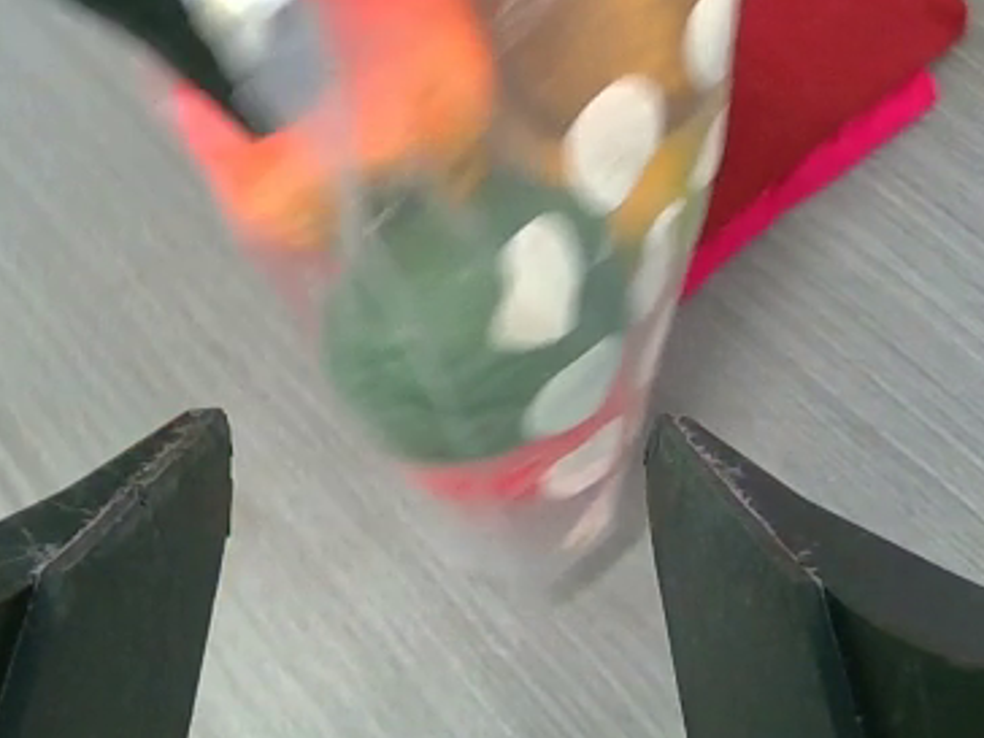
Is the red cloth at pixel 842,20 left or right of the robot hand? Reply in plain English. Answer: right
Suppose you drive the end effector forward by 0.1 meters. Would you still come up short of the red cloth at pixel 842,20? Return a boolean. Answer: True
